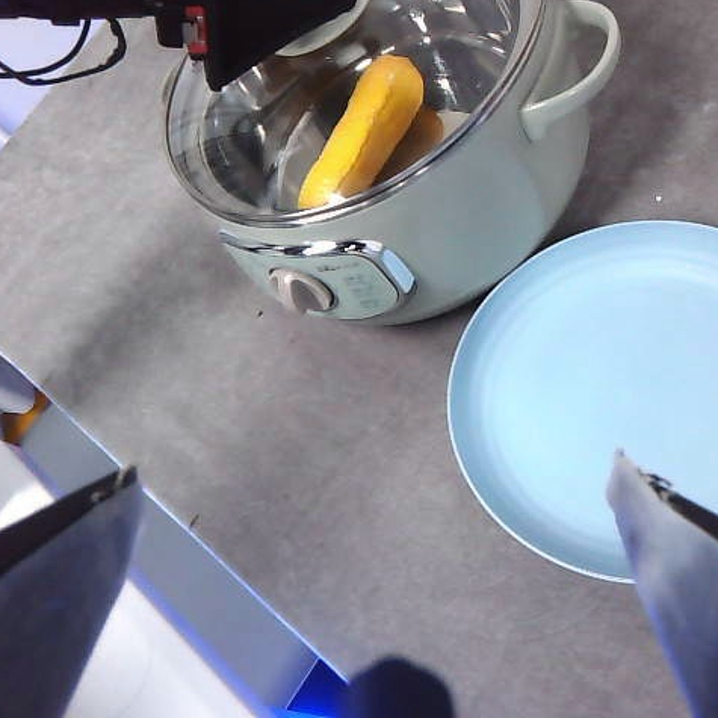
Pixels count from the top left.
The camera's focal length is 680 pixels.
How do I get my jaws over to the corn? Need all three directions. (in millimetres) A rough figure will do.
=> 11 mm to the left, 53 mm up, 343 mm forward.
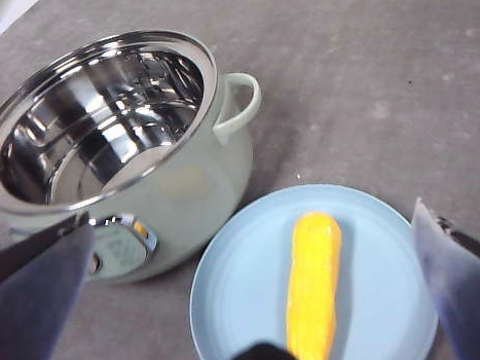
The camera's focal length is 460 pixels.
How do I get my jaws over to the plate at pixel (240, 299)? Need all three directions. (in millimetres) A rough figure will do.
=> 14 mm to the left, 206 mm down, 207 mm forward.
